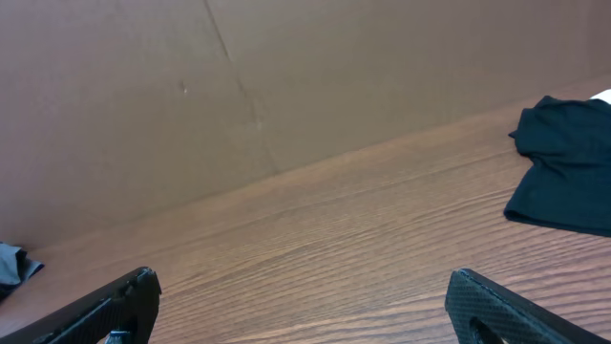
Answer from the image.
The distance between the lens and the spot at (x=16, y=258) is 609 mm.
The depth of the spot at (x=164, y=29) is 524 mm.
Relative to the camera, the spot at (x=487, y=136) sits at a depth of 502 mm.
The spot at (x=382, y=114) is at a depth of 592 mm.
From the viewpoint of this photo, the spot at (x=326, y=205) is 487 mm away.
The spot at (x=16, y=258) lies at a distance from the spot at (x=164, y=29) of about 539 mm.
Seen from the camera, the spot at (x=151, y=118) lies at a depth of 595 mm.
